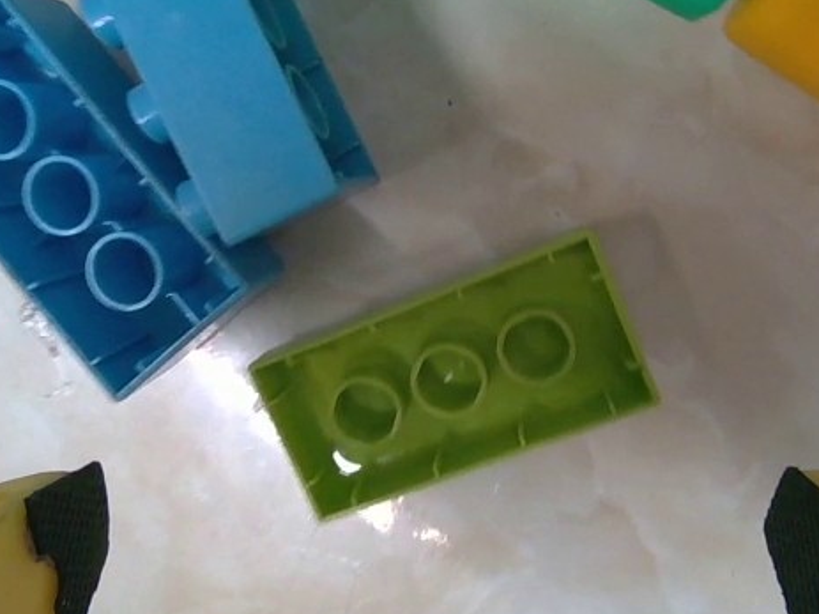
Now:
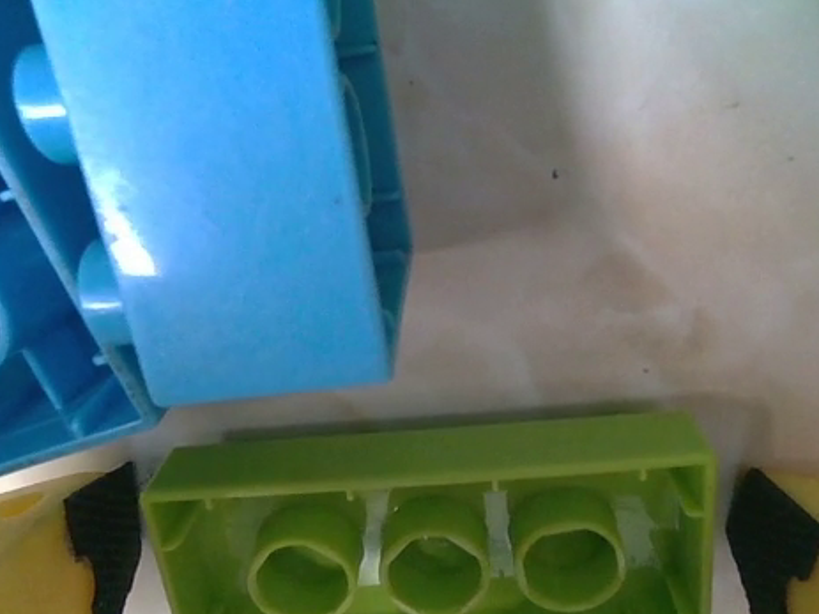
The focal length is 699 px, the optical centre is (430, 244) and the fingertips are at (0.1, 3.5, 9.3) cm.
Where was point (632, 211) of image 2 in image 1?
[505, 110]
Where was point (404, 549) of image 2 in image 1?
[423, 365]
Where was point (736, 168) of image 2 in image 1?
[562, 62]
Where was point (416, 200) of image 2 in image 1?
[371, 145]
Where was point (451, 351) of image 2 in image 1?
[427, 241]
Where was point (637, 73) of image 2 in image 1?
[477, 26]
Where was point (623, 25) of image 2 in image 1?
[458, 2]
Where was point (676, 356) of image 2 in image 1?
[574, 197]
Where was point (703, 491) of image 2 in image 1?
[595, 258]
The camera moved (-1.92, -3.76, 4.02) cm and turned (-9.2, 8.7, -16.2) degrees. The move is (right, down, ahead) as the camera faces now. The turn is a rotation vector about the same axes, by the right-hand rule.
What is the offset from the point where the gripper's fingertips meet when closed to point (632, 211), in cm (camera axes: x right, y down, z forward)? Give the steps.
Same point in image 1: (505, 110)
Lens distortion: small
With the camera's turn undone = (505, 110) rotated by (9.2, -8.7, 16.2) degrees = (452, 5)
Parallax in y = 5 - 211 = -206 px
Pixels from centre = 5 - 244 = -239 px
Depth = (focal length * move down - pixels from centre * move ahead) / parallax = (699 * (-3.76) - (-239) * 4.02) / (-206) = (-2628.24 - (-960.78)) / (-206) = -1667.46 / (-206) = 8.1 cm
Right of the camera = (x - centre x) * depth / focal length = (632 - 430) * 8.1 / 699 = 2.3 cm
Down from the camera = (y - centre y) * depth / focal length = (211 - 244) * 8.1 / 699 = -0.4 cm
From the fingertips = (right, down, depth) - fingertips = (2.3, -0.4, 8.1) - (0.1, 3.5, 9.3) = (2.2, -3.9, -1.2) cm
If I closed now, would that point be between the fingertips? no
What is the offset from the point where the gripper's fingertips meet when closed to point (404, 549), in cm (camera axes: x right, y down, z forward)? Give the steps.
Same point in image 1: (423, 365)
Lens distortion: small
With the camera's turn undone = (423, 365) rotated by (9.2, -8.7, 16.2) degrees = (300, 232)
Parallax in y = 232 - 549 = -317 px
Pixels from centre = 232 - 244 = -12 px
Depth = (focal length * move down - pixels from centre * move ahead) / parallax = (699 * (-3.76) - (-12) * 4.02) / (-317) = (-2628.24 - (-48.24)) / (-317) = -2580 / (-317) = 8.1 cm
Right of the camera = (x - centre x) * depth / focal length = (404 - 430) * 8.1 / 699 = -0.3 cm
Down from the camera = (y - centre y) * depth / focal length = (549 - 244) * 8.1 / 699 = 3.5 cm
From the fingertips = (right, down, depth) - fingertips = (-0.3, 3.5, 8.1) - (0.1, 3.5, 9.3) = (-0.4, 0.0, -1.2) cm
If I closed now, would that point be between the fingertips? yes
